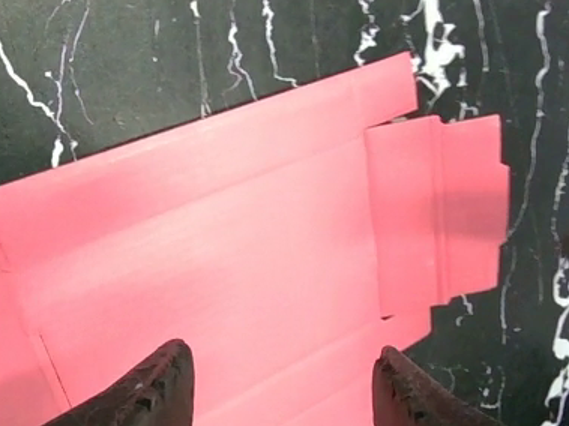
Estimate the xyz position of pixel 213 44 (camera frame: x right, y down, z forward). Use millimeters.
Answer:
(-20, -48, 193)

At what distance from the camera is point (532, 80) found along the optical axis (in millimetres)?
277

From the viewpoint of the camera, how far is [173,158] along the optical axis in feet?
0.64

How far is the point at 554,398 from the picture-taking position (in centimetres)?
37.4

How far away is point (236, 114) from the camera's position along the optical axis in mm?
202

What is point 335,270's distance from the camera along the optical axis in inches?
9.53

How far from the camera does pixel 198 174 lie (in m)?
0.20

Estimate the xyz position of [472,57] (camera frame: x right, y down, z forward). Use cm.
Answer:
(7.2, -5.9, 25.3)

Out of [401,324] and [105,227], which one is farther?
[401,324]

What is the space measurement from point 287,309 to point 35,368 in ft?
0.29

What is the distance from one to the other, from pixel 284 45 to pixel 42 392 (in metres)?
0.13

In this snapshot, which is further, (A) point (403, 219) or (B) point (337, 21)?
(A) point (403, 219)

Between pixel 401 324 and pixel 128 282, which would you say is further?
pixel 401 324

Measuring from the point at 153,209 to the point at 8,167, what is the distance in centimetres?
4.2

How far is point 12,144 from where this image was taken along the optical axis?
16.9 centimetres

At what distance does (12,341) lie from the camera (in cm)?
17.9

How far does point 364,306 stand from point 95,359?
10.8 centimetres

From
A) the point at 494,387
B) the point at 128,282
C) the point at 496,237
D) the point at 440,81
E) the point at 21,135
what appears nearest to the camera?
the point at 21,135

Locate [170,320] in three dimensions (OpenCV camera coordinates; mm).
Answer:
(-37, 35, 207)

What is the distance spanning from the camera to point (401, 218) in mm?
251

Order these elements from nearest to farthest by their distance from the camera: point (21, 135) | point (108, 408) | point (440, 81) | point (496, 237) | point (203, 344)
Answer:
point (108, 408) < point (21, 135) < point (203, 344) < point (440, 81) < point (496, 237)

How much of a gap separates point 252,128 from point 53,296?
7.8cm
